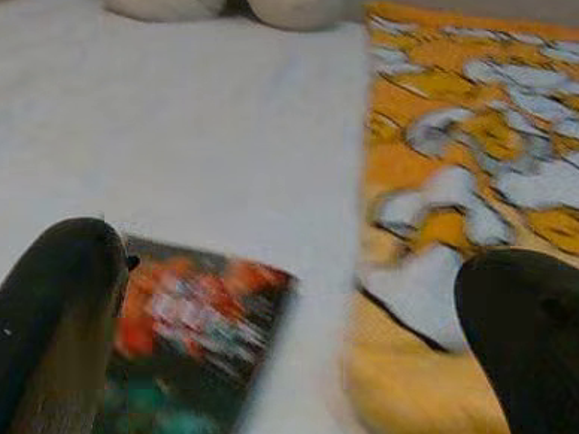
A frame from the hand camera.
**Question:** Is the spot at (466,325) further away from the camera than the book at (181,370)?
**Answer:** No.

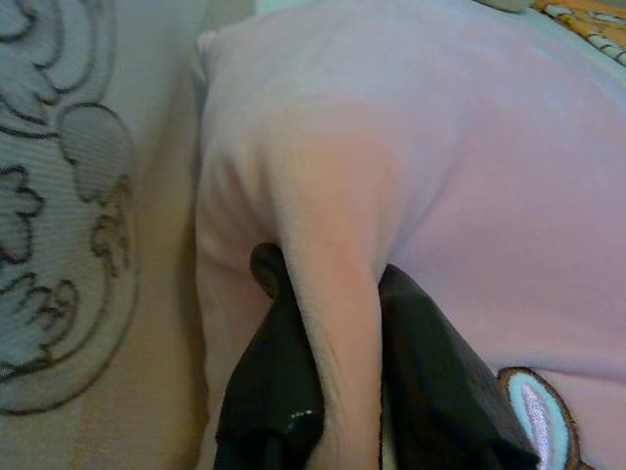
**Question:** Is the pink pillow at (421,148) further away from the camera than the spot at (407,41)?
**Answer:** No.

